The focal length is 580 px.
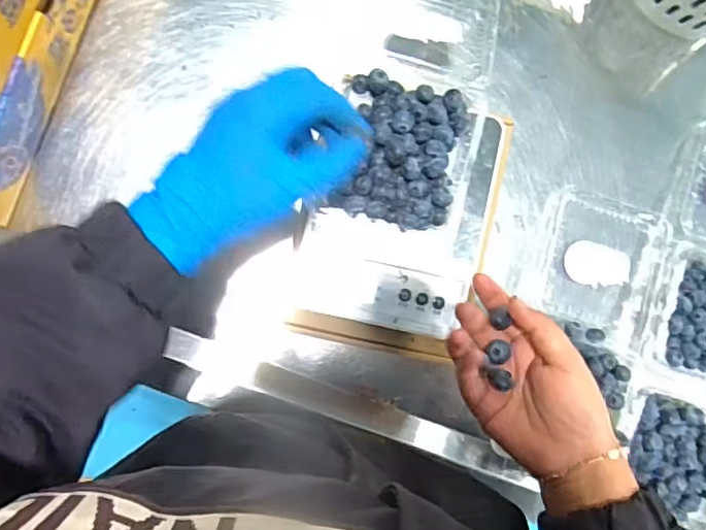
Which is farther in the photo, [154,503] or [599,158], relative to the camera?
[599,158]

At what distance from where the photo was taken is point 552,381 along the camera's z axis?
0.36 m

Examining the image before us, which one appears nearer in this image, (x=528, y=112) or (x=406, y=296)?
(x=406, y=296)

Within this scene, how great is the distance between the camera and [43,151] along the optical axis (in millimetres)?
514

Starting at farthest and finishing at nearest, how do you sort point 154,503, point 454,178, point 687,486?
point 687,486 > point 454,178 > point 154,503

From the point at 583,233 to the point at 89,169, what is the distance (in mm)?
457

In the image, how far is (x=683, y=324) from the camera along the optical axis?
51.4cm

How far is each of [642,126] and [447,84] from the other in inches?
7.66

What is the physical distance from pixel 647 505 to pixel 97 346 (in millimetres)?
317

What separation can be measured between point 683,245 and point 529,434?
0.29 m

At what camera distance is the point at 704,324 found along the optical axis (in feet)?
1.68

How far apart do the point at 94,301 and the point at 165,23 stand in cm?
34.1

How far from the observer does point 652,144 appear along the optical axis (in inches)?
21.93

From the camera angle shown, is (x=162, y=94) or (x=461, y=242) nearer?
(x=461, y=242)

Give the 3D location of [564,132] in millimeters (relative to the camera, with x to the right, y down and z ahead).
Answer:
(203, -127, 551)

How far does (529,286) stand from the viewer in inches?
21.64

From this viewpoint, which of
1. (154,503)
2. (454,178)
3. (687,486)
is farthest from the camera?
(687,486)

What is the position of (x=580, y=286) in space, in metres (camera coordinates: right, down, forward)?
(0.214, 0.020, 0.538)

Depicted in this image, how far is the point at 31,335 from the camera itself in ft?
0.91

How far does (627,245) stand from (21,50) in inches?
21.27

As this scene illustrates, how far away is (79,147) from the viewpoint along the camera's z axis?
1.707ft

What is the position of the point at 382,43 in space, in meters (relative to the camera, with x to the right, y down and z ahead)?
(0.029, -0.211, 0.553)

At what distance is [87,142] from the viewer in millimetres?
522
